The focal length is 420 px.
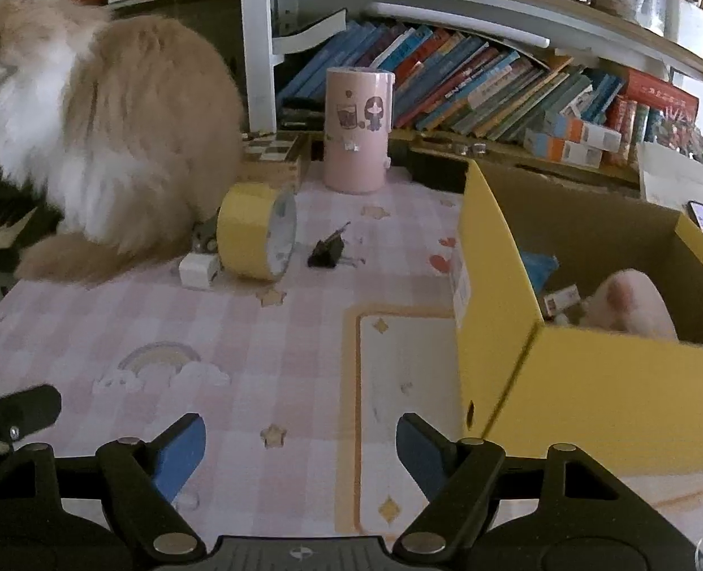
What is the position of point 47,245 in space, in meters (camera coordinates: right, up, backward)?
(-0.342, 0.053, -0.392)

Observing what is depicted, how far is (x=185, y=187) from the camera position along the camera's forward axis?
386 mm

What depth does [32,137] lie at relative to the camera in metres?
0.311

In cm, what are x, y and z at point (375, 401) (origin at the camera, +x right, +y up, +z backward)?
(1.7, -7.8, -27.9)

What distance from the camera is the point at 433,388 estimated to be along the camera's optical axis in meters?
0.291

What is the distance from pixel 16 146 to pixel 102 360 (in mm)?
248

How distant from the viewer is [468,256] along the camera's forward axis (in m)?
0.324

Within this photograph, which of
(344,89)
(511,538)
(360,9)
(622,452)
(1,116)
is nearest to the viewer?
(511,538)

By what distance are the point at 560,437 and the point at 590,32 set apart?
0.795 meters

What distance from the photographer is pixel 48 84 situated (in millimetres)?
293

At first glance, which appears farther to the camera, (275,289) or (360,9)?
(360,9)

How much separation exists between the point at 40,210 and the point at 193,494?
0.485 m

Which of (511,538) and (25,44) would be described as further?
(25,44)

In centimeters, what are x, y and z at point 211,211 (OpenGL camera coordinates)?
(-14.4, 7.9, -42.0)

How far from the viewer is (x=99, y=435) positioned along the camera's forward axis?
0.232 m

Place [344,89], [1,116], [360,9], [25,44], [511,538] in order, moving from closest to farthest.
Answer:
[511,538] → [25,44] → [1,116] → [344,89] → [360,9]

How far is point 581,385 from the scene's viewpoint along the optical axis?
0.181m

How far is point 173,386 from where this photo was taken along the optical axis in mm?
275

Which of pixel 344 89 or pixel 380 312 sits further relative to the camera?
pixel 344 89

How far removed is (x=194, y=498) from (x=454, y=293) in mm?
266

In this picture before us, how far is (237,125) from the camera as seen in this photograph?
455 millimetres

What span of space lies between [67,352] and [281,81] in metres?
0.589

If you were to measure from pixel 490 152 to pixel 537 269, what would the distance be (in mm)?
296
